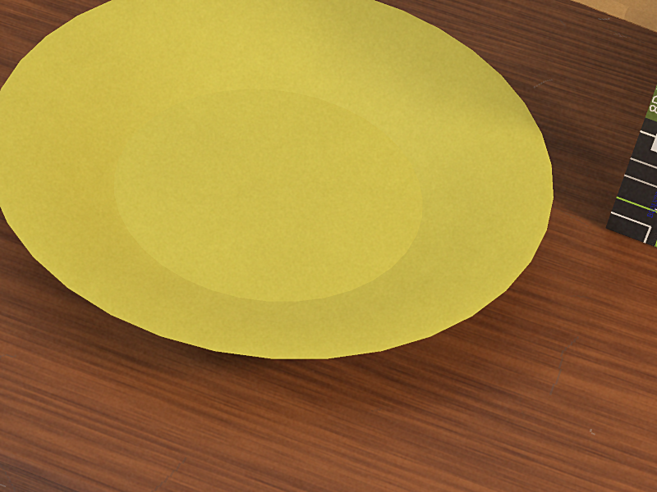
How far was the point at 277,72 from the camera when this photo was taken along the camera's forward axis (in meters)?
0.483

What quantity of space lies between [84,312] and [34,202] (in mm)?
35

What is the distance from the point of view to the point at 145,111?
46.3cm

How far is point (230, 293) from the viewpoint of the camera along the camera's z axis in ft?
1.357

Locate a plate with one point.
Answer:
[272,172]

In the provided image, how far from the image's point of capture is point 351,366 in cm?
40.5

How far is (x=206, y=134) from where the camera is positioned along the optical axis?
0.461m

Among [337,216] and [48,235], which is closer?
[48,235]

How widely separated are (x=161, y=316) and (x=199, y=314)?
14 mm

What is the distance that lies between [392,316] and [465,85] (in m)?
0.106

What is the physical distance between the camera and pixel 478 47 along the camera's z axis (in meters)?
0.518

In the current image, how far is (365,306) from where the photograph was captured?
409mm

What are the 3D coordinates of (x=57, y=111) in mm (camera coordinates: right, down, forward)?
(-84, -42, 444)

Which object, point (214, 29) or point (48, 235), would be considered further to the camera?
point (214, 29)

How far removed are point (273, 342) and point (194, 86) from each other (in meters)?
0.125

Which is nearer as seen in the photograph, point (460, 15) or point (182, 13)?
point (182, 13)

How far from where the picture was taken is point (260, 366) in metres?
0.401

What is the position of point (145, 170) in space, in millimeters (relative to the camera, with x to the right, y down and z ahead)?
(-57, -24, 446)
